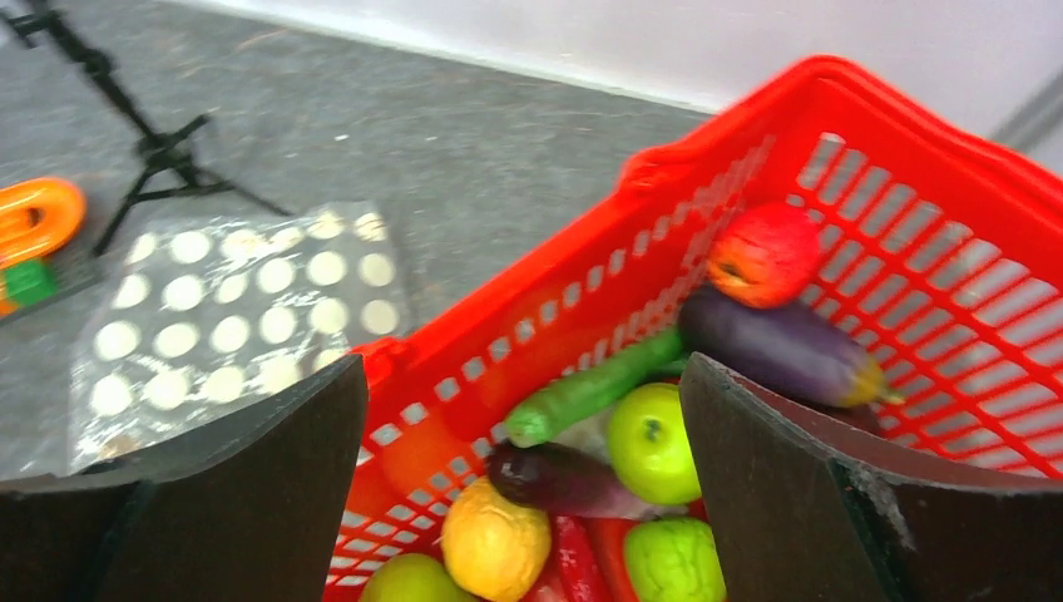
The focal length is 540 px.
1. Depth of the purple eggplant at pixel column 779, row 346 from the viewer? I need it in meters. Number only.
0.365
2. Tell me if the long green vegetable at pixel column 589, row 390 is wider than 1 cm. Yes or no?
yes
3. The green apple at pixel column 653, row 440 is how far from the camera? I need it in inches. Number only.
13.0
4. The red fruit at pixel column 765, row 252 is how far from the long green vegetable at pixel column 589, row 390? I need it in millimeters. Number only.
137
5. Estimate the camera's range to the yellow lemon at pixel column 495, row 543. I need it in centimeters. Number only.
33.8
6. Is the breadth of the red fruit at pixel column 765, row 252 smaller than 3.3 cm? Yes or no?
no
